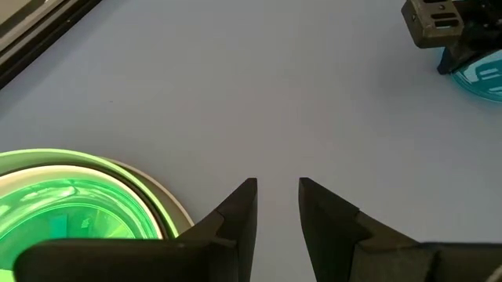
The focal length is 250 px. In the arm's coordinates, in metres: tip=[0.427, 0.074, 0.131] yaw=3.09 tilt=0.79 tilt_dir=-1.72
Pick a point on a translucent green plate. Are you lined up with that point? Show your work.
Translucent green plate: pixel (67, 207)
Spot straight below the gripper: (251, 227)
Offset right in the picture ≈ -0.153 m
Offset up in the picture ≈ 0.011 m
Picture right, in the arm's axes = (cos(yaw), sin(yaw)) = (cos(3.09), sin(3.09)) = (-0.999, 0.052)
Picture up, in the arm's axes = (-sin(yaw), cos(yaw)) = (-0.052, -0.999)
Move = offset right × picture right + offset up × picture up = -0.153 × (-0.999, 0.052) + 0.011 × (-0.052, -0.999) = (0.152, -0.019) m
Target = tip + move = (0.427, 0.074) + (0.152, -0.019) = (0.579, 0.055) m
Length of the move = √(0.152² + (-0.019)²) = 0.153 m
Lined up (within 0.02 m)? 0.153 ≥ 0.02, so no
